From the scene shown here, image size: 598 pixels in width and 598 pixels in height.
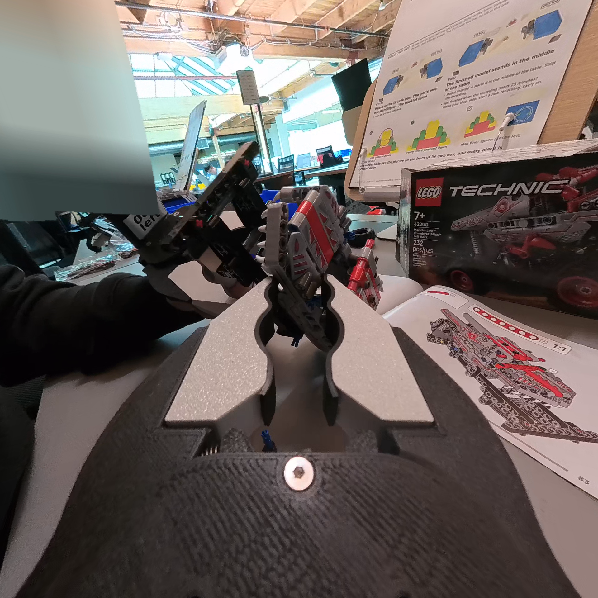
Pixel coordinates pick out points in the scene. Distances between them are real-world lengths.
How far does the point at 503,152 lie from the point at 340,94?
196.6 centimetres

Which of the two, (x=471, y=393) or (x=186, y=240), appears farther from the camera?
(x=471, y=393)

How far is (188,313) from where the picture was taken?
0.991 ft

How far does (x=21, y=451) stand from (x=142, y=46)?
6.161m

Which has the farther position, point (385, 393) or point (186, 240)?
point (186, 240)

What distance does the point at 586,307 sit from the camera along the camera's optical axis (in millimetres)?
230

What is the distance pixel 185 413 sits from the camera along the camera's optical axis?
0.211 ft

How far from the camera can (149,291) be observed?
0.282 metres

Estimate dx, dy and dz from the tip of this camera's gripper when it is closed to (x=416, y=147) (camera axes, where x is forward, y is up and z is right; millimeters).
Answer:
(258, 234, 193)

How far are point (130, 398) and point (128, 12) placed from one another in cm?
618.0

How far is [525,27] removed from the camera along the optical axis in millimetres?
309

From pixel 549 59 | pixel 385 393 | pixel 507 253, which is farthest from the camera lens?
pixel 549 59

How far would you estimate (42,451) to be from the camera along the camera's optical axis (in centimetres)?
21.2

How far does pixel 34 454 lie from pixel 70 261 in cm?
350.9

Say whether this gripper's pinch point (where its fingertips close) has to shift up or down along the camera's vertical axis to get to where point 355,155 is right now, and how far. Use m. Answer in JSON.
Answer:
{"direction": "up", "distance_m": 0.278}

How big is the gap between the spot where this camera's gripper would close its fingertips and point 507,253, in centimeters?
23.8

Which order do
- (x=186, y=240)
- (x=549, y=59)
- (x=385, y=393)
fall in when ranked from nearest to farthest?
(x=385, y=393) < (x=186, y=240) < (x=549, y=59)

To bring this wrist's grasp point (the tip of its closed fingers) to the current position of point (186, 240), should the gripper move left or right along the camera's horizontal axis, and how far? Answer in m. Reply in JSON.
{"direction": "left", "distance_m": 0.068}

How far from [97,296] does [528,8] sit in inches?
24.37

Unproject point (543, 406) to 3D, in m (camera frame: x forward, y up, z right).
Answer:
(0.170, -0.073, 0.166)

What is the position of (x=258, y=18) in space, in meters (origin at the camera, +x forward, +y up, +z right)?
(4.043, 4.520, -0.655)

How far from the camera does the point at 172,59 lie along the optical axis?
4.683 m

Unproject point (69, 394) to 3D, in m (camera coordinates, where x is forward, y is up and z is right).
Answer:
(0.271, -0.103, -0.248)

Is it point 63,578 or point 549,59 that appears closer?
point 63,578

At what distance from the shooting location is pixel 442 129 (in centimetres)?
38.1

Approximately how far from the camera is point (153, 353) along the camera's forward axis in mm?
311
